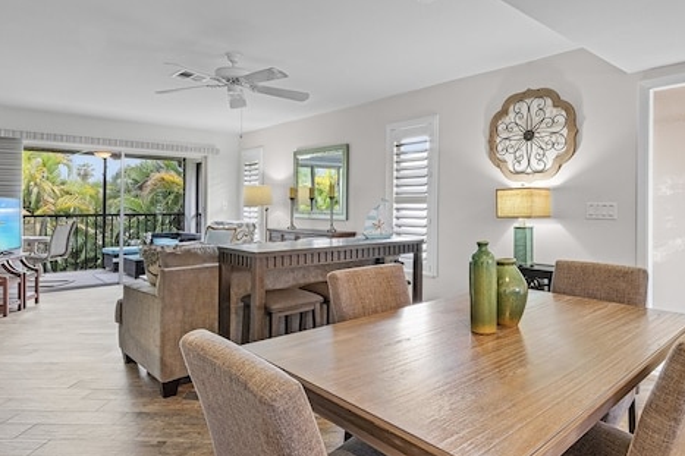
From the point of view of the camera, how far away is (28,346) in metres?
4.11

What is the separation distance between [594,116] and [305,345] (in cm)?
297

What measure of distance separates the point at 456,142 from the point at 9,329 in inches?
181

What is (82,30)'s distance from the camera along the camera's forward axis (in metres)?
3.40

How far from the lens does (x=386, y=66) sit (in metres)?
3.99

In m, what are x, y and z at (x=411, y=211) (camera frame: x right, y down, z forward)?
(0.74, -0.17, 4.81)

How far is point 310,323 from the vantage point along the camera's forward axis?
347 centimetres

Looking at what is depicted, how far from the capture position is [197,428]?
102 inches

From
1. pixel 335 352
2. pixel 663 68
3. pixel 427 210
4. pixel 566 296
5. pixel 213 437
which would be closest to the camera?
pixel 213 437

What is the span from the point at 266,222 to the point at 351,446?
5.93 meters

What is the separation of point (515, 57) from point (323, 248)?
87.9 inches

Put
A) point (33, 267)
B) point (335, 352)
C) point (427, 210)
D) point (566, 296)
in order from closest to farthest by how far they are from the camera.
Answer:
point (335, 352), point (566, 296), point (427, 210), point (33, 267)

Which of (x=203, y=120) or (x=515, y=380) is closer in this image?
(x=515, y=380)

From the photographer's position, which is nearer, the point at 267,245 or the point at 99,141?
the point at 267,245

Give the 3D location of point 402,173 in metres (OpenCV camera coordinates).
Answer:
(0.66, -0.59, 4.90)

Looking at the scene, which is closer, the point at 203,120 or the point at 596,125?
the point at 596,125

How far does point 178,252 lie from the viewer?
310 cm

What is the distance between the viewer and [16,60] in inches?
165

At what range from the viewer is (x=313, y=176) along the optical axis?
6.23 meters

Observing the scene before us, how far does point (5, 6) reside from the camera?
3.04m

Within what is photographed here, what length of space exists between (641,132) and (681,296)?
4.18ft

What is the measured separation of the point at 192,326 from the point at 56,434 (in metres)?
0.86

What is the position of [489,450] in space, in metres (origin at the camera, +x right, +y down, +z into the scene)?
(0.28, 0.42, 0.86)
